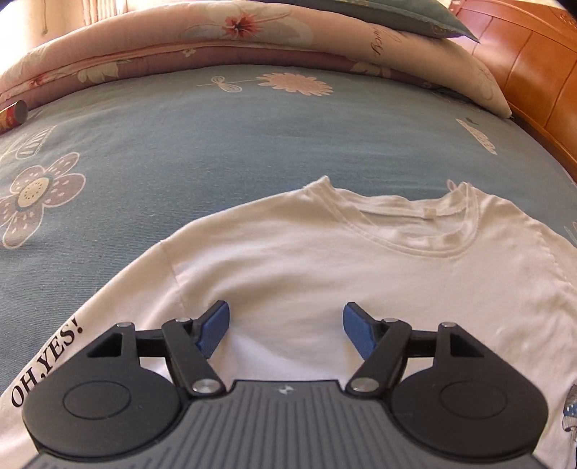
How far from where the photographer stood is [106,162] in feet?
0.815

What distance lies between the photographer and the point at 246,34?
472 millimetres

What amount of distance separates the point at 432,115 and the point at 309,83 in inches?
10.27

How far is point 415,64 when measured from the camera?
1.770 feet

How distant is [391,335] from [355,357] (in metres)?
0.071

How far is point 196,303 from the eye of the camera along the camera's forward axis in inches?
6.10

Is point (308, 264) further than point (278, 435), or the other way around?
point (308, 264)

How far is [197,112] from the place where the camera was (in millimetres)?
334

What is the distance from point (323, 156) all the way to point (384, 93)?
0.360 meters

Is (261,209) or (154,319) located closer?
(154,319)

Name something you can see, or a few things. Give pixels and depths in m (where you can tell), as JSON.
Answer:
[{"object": "wooden headboard", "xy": [533, 72]}, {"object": "white T-shirt", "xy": [324, 259], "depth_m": 0.191}, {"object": "blue flowered bedsheet", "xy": [180, 144], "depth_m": 0.272}]

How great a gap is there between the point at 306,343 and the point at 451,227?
0.607 ft

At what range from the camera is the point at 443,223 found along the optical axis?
23.0 centimetres

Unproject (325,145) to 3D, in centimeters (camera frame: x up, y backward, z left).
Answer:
(11.4, -29.8, -4.6)

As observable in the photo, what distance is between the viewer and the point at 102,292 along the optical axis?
14.1cm

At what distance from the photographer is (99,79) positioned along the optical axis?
47.7 cm

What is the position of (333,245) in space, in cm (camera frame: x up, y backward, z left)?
(-0.1, -20.1, -3.6)

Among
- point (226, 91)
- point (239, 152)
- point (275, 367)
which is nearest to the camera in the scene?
point (275, 367)
